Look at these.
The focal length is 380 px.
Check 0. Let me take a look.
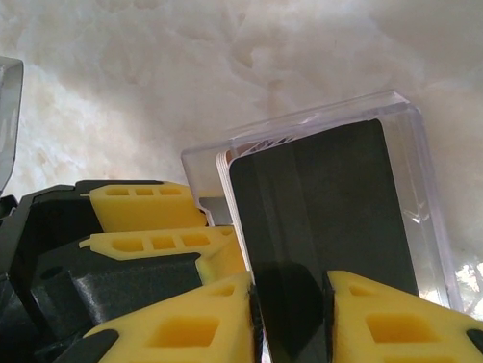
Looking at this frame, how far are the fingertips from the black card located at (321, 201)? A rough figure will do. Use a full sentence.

The black card located at (321, 201) lies roughly 24 mm from the fingertips.

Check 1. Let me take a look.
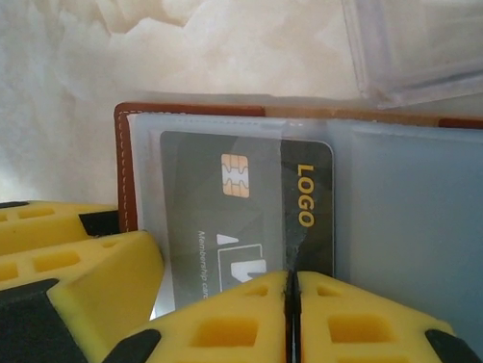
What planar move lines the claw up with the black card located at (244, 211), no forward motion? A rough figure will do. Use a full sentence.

The planar move that aligns the end effector with the black card located at (244, 211) is 13 mm to the left and 13 mm up.

